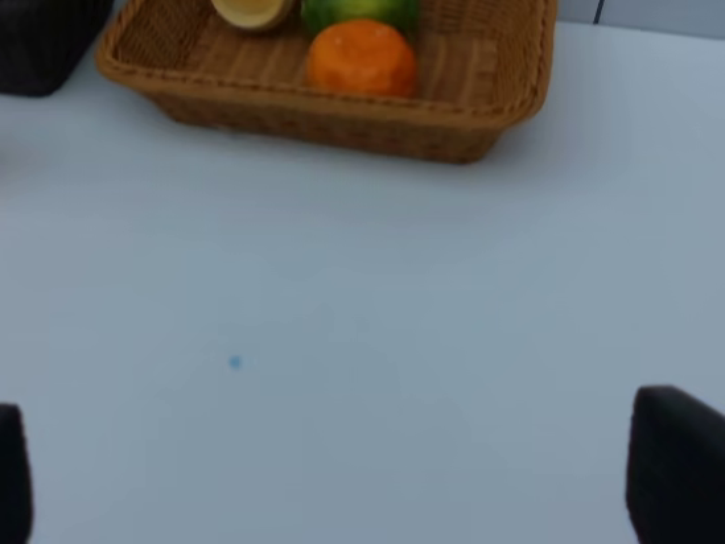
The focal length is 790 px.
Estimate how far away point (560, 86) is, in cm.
59.4
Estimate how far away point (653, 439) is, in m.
0.110
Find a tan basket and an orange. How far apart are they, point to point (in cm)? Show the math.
Tan basket: pixel (491, 45), depth ≈ 61.1 cm
Orange: pixel (357, 56), depth ≈ 51.8 cm
Offset in the image plane ≈ 11.3 cm
Depth offset = 61.1 - 51.8 = 9.3 cm
Distance = sqrt(offset in the image plane^2 + depth offset^2) = sqrt(11.3^2 + 9.3^2) = 14.6 cm
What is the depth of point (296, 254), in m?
0.495
